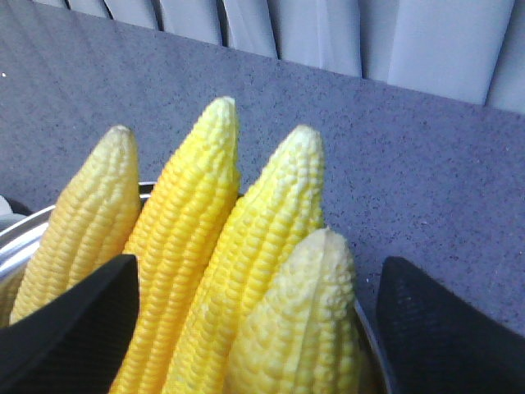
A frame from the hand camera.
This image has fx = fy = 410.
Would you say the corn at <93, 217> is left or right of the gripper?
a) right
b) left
b
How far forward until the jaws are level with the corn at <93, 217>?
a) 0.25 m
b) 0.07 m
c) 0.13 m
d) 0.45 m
b
